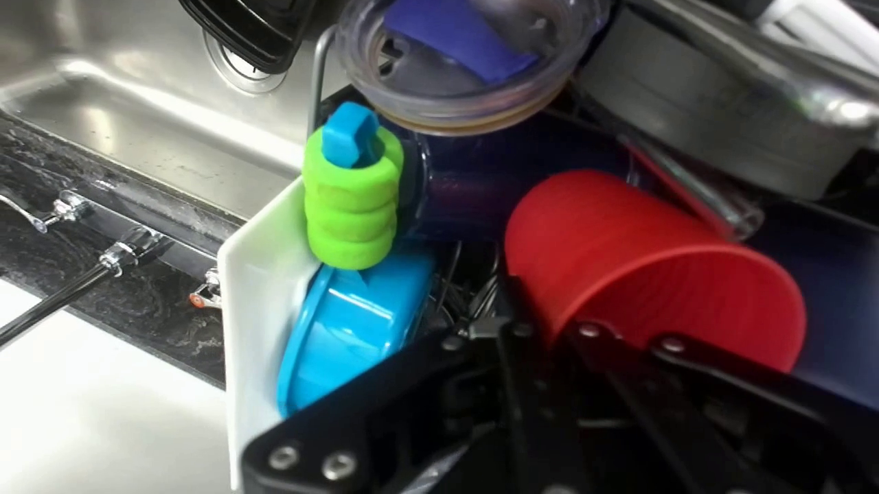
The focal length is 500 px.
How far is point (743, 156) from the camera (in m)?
0.132
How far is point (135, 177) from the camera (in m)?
0.573
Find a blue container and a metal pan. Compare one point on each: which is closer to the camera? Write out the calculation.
Blue container: at (357, 328), depth ~ 21.9 cm
Metal pan: at (707, 102), depth ~ 12.9 cm
Depths: 12.9 < 21.9
Closer to the camera: metal pan
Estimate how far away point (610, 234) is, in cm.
15.1
